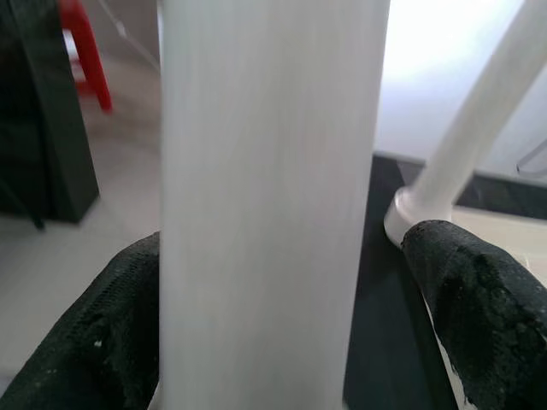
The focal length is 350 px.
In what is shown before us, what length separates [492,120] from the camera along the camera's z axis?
0.255 meters

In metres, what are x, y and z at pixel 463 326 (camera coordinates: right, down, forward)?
(0.037, 0.025, 0.068)

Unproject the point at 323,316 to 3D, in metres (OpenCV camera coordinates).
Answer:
(0.009, 0.021, 0.064)

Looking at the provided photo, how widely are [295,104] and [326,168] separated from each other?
0.040 feet

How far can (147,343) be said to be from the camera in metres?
0.069

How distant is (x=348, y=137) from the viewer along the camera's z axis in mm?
61

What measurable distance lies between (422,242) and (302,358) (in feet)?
0.155

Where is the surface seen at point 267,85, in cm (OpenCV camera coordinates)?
(-0.1, -1.9, 5.7)

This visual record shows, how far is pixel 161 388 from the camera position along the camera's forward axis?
67 mm

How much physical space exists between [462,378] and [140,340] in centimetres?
6.4

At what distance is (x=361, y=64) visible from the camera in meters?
0.061

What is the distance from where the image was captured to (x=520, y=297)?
0.198 feet

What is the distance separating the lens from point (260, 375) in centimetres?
6.1

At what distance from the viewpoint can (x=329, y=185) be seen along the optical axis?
0.061 metres

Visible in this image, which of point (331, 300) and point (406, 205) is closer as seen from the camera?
point (331, 300)

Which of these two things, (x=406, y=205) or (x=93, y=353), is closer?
(x=93, y=353)

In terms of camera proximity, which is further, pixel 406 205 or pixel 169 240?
pixel 406 205

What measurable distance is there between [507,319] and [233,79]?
2.44 inches

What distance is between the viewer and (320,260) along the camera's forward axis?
62 mm
